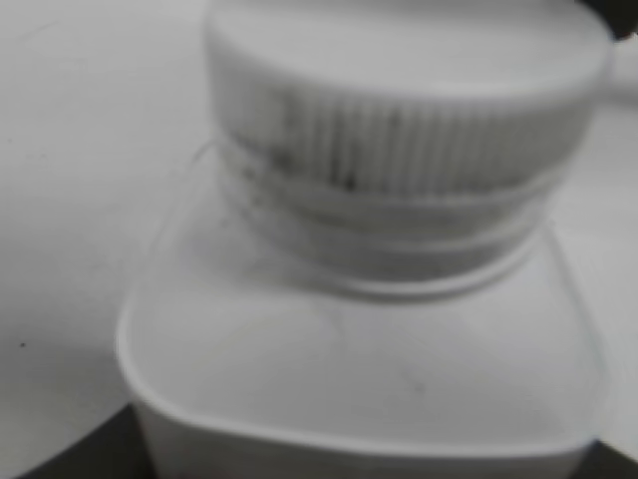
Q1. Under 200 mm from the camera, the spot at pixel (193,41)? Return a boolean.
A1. False

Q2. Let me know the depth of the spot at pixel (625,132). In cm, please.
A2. Along the camera's viewing axis, the spot at pixel (625,132) is 27.0 cm out.

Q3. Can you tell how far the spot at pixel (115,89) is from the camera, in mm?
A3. The camera is separated from the spot at pixel (115,89) by 260 mm.

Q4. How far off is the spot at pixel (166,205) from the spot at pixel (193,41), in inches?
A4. As the crow flies, the spot at pixel (193,41) to the spot at pixel (166,205) is 5.9 in.

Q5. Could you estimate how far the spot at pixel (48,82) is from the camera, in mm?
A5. From the lens, the spot at pixel (48,82) is about 260 mm away.

